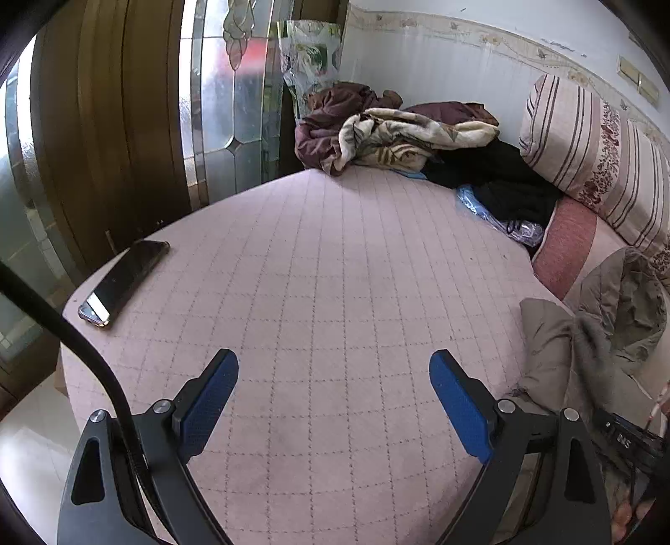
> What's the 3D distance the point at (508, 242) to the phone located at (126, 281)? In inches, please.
27.3
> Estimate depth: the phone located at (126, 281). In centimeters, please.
25.6
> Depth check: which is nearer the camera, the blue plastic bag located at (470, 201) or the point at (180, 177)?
blue plastic bag located at (470, 201)
